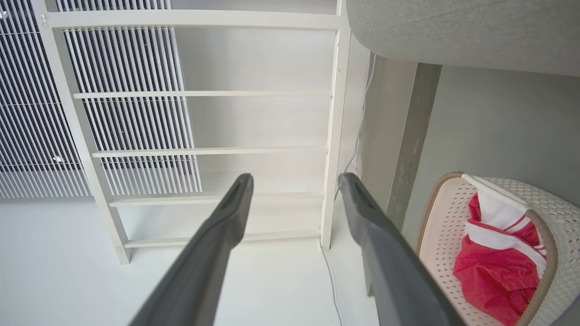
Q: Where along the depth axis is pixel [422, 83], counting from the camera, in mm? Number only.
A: 600
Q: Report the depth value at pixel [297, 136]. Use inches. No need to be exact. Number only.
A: 41
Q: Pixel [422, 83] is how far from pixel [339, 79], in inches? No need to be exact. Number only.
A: 9
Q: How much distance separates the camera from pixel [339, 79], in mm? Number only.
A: 707
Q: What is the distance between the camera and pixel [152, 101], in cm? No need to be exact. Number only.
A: 72
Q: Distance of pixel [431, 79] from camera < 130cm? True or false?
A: True.
